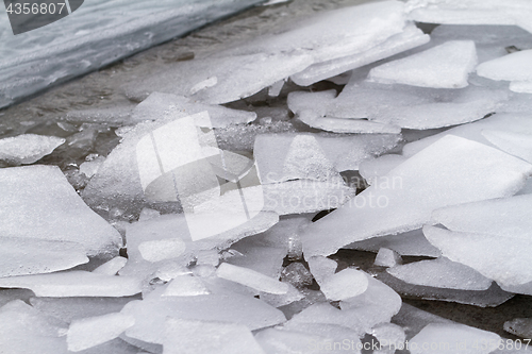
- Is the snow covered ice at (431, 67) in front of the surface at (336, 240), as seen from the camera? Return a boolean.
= false
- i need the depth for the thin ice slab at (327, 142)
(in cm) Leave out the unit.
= 160.2
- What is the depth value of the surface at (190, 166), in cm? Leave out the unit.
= 153.0
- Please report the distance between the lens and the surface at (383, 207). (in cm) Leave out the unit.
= 140.0
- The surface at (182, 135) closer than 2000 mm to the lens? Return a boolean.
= true
